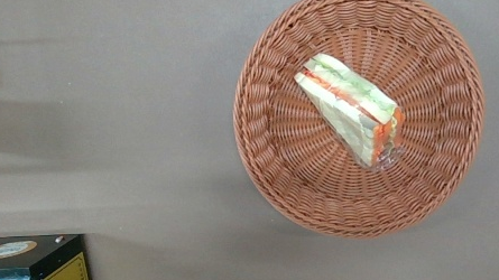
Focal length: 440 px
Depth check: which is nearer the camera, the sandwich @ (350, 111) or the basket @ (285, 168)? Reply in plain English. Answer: The closer one is the sandwich.
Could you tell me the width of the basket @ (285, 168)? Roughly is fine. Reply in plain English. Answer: Looks like 0.29 m.
